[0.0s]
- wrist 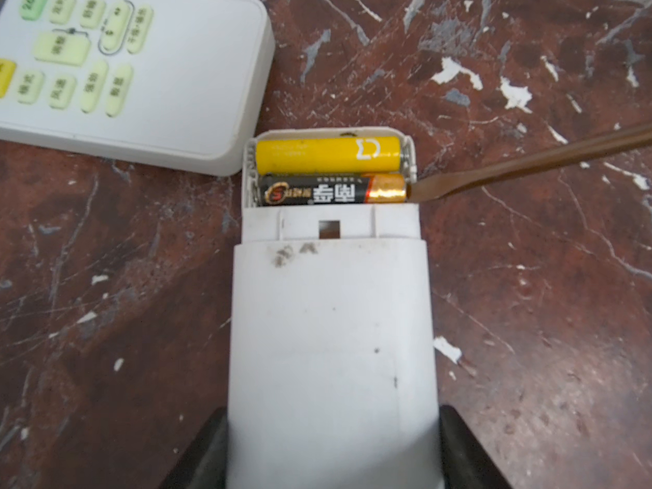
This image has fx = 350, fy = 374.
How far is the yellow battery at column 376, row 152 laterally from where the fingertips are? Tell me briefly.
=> Close to 12 mm to the right.
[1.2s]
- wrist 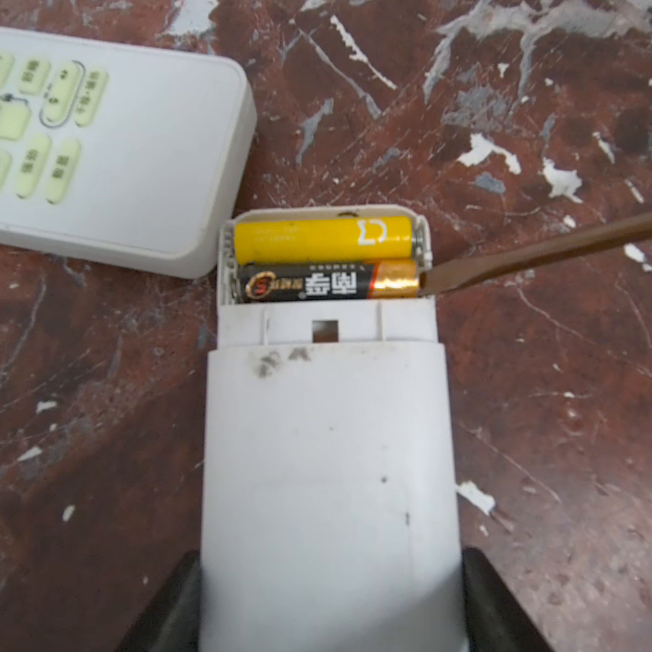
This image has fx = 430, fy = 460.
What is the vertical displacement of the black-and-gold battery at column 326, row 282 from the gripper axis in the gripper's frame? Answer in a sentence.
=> Jog 53 mm up.
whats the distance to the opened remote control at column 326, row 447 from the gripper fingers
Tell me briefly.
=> approx 30 mm
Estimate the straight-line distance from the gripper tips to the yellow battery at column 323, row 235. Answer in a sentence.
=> The yellow battery at column 323, row 235 is 72 mm away.
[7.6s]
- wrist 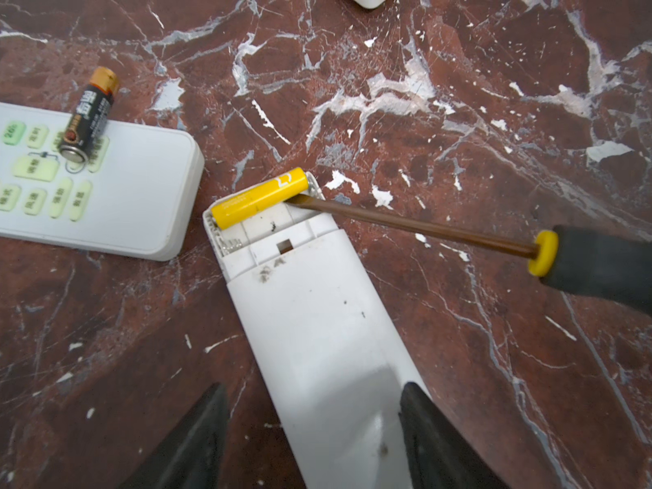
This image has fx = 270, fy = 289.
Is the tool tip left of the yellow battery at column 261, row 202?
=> No.
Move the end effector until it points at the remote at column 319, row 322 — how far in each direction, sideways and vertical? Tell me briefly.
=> Roughly 3 mm to the right and 16 mm up.
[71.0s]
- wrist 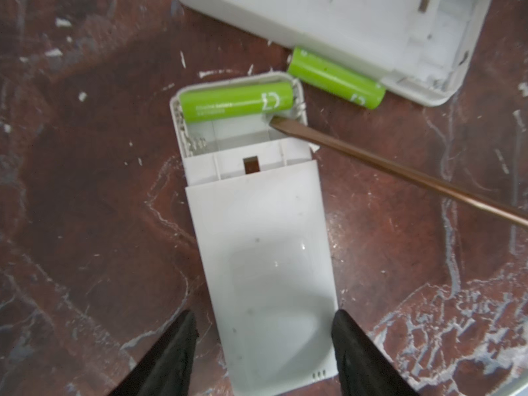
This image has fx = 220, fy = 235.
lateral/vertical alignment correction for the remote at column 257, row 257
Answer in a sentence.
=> Move the gripper 2 mm to the left and 28 mm up.
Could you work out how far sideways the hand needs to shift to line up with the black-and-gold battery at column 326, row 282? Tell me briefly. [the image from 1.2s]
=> Approximately 2 mm to the left.
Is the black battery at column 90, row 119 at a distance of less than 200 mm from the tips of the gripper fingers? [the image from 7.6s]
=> Yes.
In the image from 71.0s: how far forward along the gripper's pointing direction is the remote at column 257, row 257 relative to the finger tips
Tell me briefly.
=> 8 mm in the pointing direction.
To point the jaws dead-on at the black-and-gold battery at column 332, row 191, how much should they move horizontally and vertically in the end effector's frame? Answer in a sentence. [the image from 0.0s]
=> Slide 1 mm to the left and 53 mm up.
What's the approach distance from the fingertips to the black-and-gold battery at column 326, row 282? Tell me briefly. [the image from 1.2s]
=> 32 mm more.
